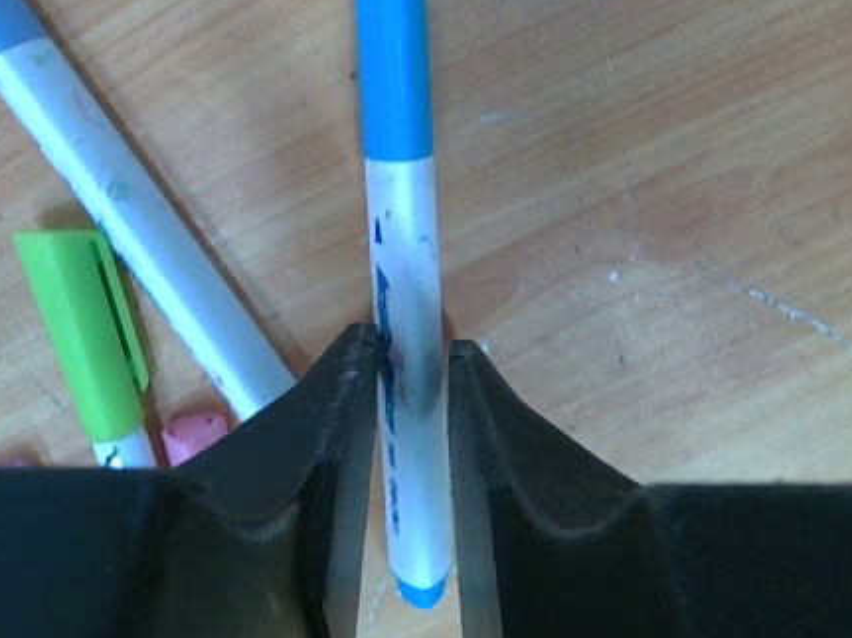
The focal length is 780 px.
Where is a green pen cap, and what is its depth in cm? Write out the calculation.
Location: (70, 265)
Endpoints: (57, 231), (130, 434)
Span in the image = √((130 − 57)² + (434 − 231)²) = 216 px
True span ≈ 4.0 cm
Distance from the camera = focal length × true span ÷ span in the image = 780 × 4.0 ÷ 216 = 14.4 cm
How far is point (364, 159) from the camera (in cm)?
14.5
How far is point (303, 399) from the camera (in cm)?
10.4
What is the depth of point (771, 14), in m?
0.145
